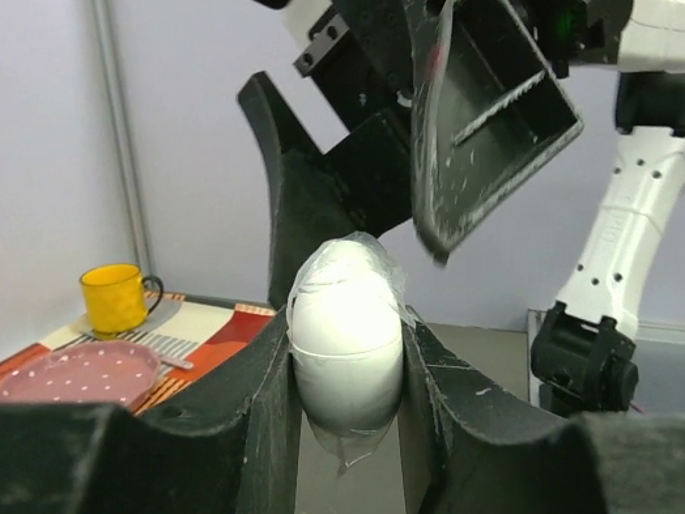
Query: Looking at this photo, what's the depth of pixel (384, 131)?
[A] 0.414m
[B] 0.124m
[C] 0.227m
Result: [C] 0.227m
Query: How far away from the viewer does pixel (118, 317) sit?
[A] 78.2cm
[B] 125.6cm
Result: [A] 78.2cm
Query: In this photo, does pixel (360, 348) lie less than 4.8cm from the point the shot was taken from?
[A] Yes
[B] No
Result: [B] No
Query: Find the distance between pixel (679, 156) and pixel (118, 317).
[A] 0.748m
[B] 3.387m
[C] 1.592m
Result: [A] 0.748m
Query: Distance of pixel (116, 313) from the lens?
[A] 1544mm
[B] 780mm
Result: [B] 780mm
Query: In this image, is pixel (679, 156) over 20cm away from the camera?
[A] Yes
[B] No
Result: [A] Yes
